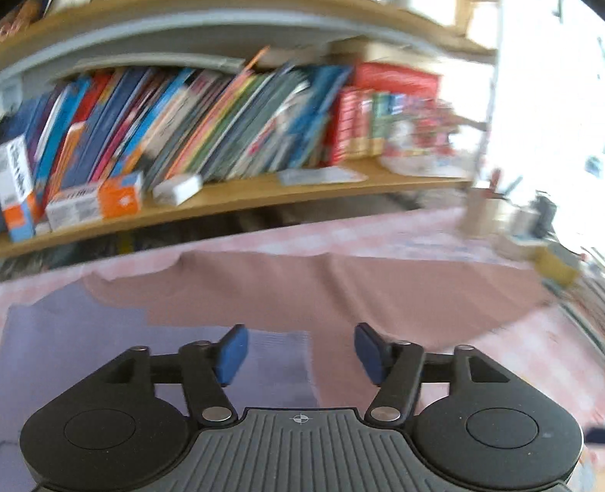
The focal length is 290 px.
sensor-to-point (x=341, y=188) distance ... 0.429 m
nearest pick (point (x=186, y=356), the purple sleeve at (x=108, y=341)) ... Point (x=186, y=356)
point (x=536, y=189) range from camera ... 0.327 m
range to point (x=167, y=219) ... 0.355 m
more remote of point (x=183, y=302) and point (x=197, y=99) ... Point (x=197, y=99)
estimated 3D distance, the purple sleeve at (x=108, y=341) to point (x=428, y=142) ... 0.557 m
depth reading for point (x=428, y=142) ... 0.470 m
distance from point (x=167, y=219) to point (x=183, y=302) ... 0.147 m
